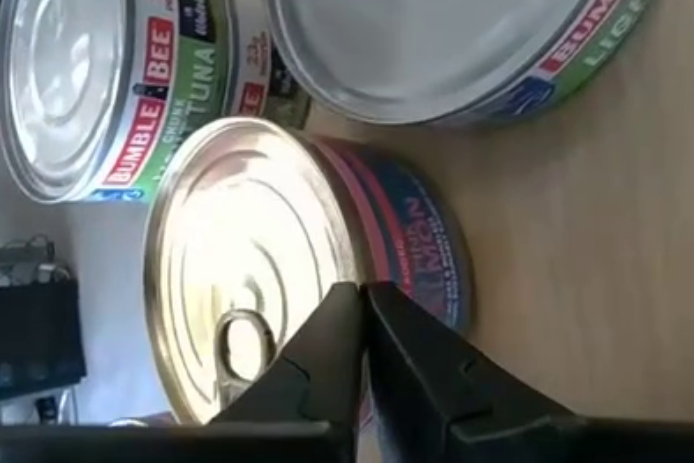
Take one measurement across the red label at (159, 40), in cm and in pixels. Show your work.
True size ≈ 1.6 cm
Edges: (156, 83), (162, 18)
Size in pixels = sqrt((162 - 156)^2 + (83 - 18)^2) = 65 px
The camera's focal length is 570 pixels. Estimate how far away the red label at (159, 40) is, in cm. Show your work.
Depth = focal length * true size / size in pixels = 570 * 1.6 / 65 = 14.0 cm
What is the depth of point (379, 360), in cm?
8.6
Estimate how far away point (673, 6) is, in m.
0.11
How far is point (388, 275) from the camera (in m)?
0.12
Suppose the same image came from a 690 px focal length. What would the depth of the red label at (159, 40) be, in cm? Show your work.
Depth = focal length * true size / size in pixels = 690 * 1.6 / 65 = 17.0 cm
